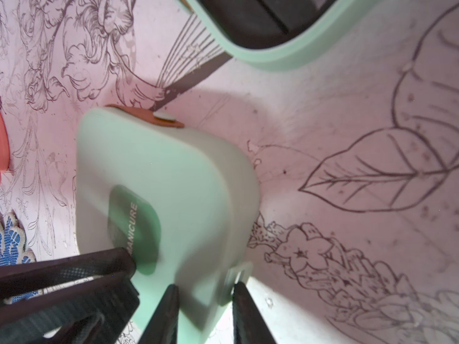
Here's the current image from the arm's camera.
Q: Am I, at my fingertips, closer than 3 centimeters to the mint-green case seen at <168, 193>?
A: No.
